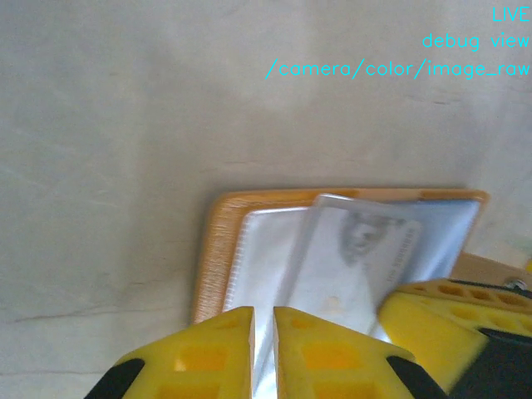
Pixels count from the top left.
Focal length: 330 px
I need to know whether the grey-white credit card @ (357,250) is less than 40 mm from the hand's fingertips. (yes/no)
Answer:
no
